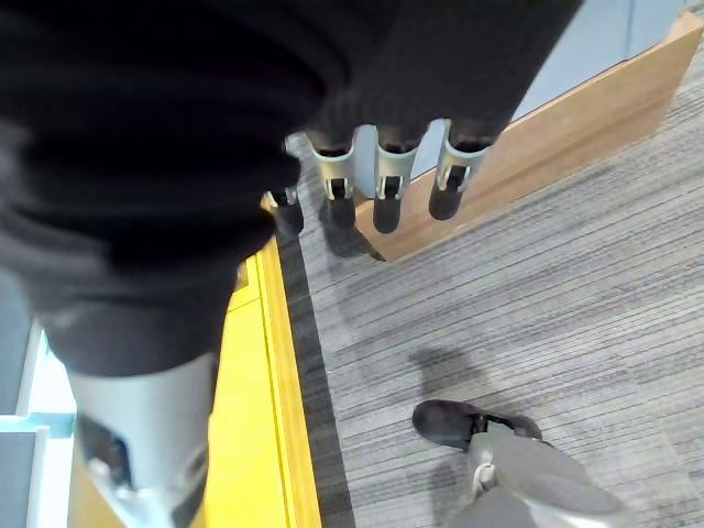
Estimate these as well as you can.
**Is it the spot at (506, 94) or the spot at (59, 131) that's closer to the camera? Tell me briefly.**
The spot at (59, 131) is closer to the camera.

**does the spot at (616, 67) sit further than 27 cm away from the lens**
Yes.

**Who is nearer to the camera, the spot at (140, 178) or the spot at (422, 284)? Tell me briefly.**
It's the spot at (140, 178).

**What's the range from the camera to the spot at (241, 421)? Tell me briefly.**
Looks like 44.4 cm.

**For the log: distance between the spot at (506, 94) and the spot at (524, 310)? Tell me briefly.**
roughly 55.8 cm

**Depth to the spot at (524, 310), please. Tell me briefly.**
About 57.1 cm.

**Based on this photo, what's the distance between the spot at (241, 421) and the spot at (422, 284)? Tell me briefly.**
~39.0 cm

